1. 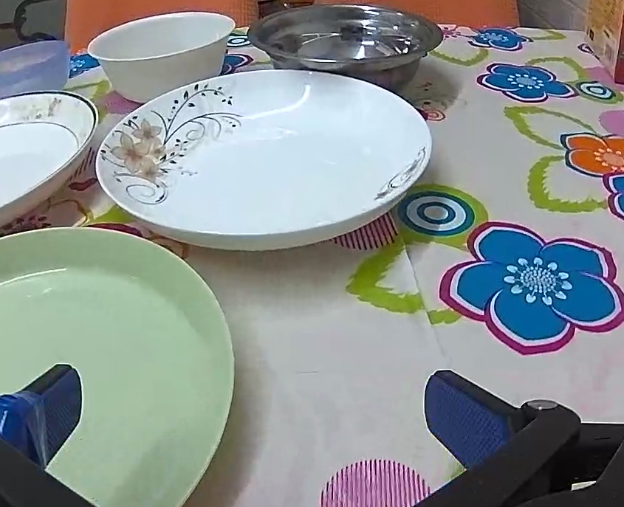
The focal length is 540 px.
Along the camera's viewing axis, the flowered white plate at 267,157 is 33.1 centimeters out.
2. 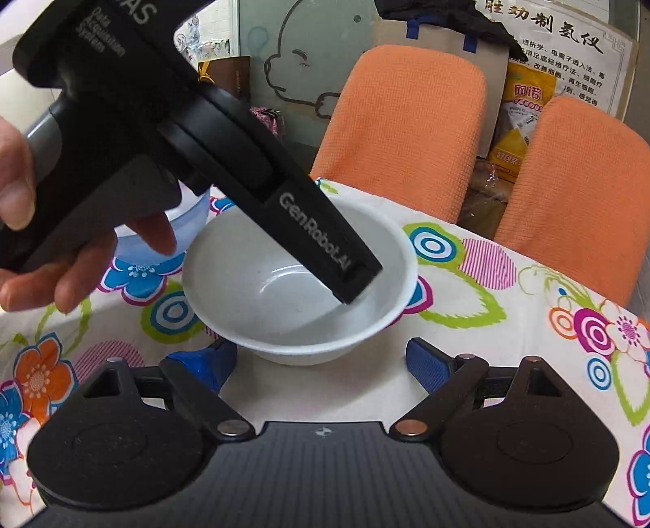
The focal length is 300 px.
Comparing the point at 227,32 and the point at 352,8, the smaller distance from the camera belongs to the point at 352,8.
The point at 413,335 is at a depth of 17.9 centimeters.
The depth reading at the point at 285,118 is 143.2 centimeters.
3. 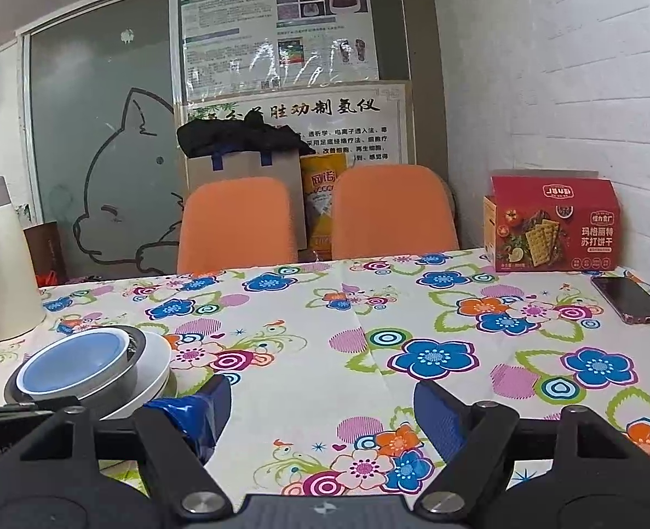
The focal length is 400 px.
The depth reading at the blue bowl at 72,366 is 33.8 centimeters.
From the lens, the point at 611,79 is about 54.0 centimeters away.
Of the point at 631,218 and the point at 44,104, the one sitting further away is the point at 44,104.
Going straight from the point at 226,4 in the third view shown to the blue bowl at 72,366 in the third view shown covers 161.8 centimeters.
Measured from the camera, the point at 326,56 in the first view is 42.2 centimeters away.
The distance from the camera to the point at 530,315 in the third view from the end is 22.8 centimeters.
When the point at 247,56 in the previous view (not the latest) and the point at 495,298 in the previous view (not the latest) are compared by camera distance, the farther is the point at 247,56 in the previous view (not the latest).
